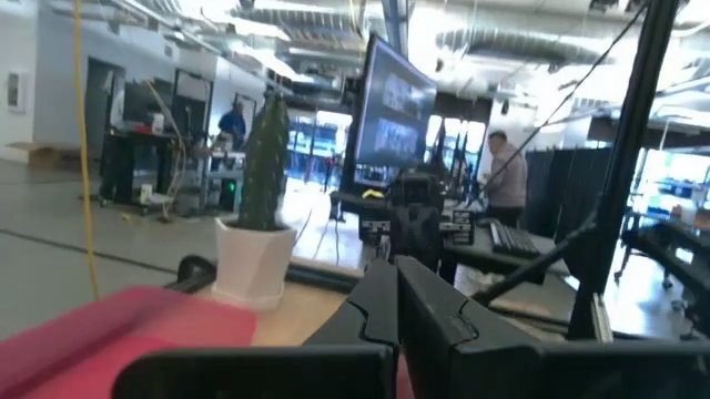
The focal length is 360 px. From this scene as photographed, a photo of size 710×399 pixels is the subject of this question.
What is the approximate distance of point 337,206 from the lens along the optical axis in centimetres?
131.6

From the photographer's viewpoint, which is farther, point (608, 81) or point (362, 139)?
point (608, 81)

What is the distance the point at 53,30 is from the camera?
501.2 centimetres

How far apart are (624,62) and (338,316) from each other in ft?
18.389

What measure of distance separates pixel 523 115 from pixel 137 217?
5.250 m

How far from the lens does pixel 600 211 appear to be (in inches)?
26.63

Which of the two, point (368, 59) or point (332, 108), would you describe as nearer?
point (368, 59)

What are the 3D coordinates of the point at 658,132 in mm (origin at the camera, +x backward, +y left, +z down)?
(-4803, -4067, -955)

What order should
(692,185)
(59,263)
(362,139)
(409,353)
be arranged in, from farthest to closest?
(692,185)
(59,263)
(362,139)
(409,353)

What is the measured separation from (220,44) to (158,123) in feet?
5.574

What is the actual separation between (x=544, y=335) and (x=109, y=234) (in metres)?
3.959

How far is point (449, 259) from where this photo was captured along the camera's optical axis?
1.117 metres

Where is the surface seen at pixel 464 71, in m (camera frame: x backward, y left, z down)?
(-5.148, -1.530, -1.894)

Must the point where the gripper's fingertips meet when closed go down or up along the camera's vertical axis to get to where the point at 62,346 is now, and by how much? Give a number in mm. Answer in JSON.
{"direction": "down", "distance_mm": 139}

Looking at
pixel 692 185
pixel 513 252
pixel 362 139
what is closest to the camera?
pixel 513 252

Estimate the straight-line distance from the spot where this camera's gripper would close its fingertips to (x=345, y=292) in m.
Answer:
0.669

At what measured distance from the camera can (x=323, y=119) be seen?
5.137 m

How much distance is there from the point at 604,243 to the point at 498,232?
0.645 meters

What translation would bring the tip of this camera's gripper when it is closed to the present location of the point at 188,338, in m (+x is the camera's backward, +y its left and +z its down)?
(-0.367, 0.238, 0.163)

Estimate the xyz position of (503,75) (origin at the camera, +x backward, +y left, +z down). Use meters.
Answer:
(-5.125, -2.083, -1.825)

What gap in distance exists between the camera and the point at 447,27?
13.825 ft

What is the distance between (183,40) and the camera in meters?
5.287

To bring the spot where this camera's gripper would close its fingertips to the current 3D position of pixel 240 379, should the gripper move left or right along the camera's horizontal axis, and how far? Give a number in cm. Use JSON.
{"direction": "left", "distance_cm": 2.2}

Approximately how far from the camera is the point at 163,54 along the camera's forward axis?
17.373ft

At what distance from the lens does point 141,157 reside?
180.69 inches

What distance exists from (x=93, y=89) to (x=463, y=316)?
6.359m

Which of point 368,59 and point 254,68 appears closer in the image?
point 368,59
